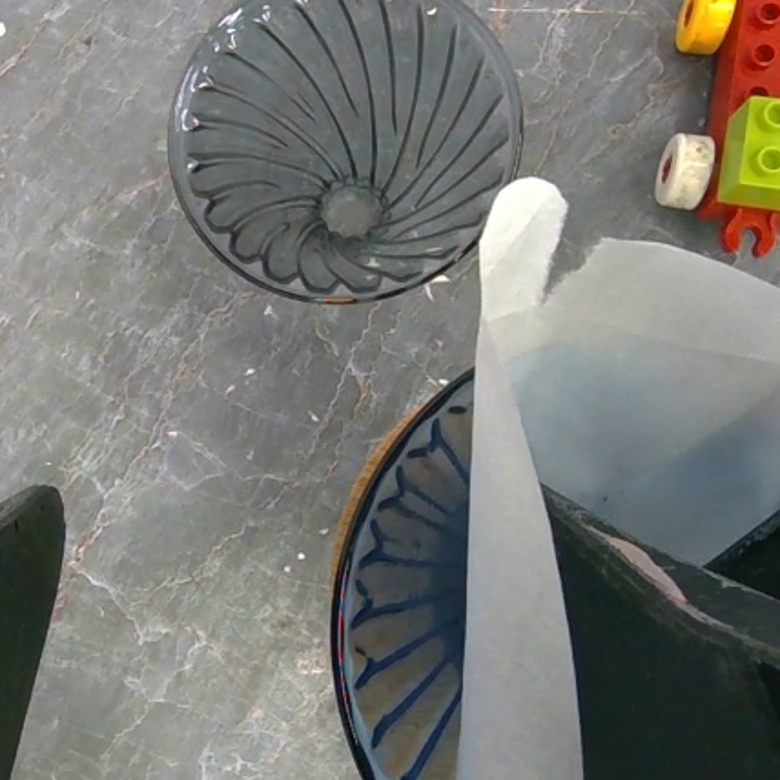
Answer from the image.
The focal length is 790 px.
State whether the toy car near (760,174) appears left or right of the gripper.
right
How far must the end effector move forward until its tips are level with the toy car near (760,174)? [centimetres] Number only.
14.6
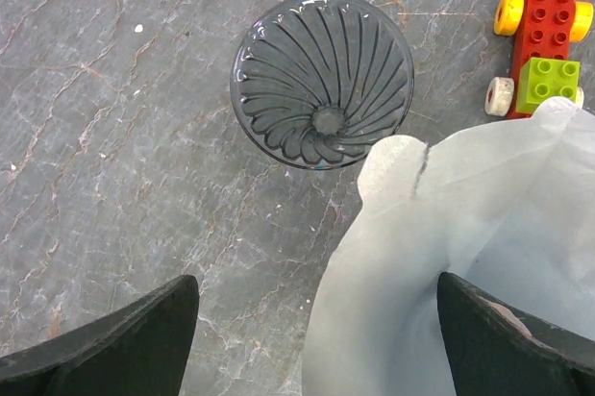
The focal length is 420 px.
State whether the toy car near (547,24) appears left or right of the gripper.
right
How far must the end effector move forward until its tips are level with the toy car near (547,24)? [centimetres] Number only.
21.9
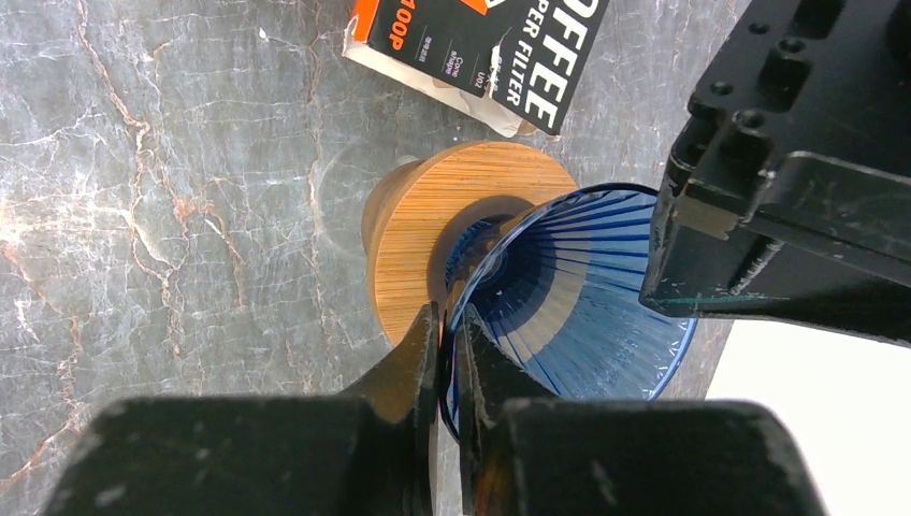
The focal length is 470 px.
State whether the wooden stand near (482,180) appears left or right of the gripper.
right
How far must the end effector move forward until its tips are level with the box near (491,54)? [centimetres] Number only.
16.7
